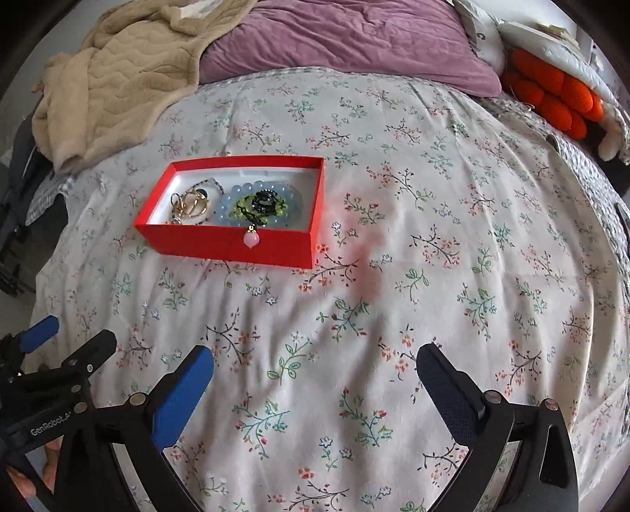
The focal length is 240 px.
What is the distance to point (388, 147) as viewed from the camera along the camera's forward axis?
11.40 inches

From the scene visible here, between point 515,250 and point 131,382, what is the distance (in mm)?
438

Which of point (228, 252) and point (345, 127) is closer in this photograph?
point (228, 252)

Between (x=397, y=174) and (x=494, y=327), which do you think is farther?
(x=397, y=174)

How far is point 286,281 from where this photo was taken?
216 mm

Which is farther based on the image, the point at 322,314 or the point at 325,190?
the point at 325,190

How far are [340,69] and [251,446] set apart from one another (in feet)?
2.23

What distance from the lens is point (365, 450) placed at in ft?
0.47

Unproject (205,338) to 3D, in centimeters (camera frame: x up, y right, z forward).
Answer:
(-5.4, -9.8, 19.5)

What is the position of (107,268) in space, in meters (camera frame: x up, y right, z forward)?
(0.011, -0.269, 0.228)

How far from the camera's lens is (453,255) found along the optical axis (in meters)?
0.21

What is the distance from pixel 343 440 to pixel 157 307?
0.21m

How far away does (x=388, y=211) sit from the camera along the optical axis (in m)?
0.24

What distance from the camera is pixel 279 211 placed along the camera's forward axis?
0.19 m

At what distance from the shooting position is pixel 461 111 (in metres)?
0.30

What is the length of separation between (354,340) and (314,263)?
8.2 centimetres

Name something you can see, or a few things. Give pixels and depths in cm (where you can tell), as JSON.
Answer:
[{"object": "floral bedspread", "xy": [434, 220], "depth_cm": 23.7}, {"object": "pink bead", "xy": [252, 238], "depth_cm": 17.3}, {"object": "red jewelry box", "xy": [232, 240], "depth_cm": 19.3}, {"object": "pale blue bead bracelet", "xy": [235, 200]}]

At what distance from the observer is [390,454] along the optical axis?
0.457 ft
